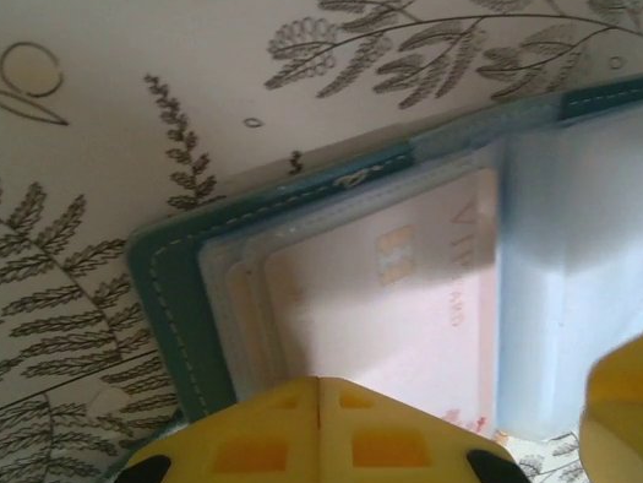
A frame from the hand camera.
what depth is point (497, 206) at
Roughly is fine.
11 centimeters
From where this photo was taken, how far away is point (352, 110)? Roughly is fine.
9 centimeters
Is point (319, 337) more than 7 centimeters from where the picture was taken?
yes
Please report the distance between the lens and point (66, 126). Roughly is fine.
7 centimeters
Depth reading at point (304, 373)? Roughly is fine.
9 centimeters
